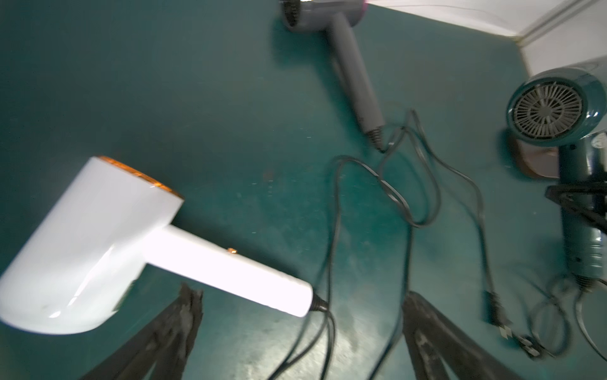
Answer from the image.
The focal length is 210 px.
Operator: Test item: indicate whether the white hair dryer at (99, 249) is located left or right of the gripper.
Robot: left
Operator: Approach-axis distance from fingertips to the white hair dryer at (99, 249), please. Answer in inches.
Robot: 2.0 in
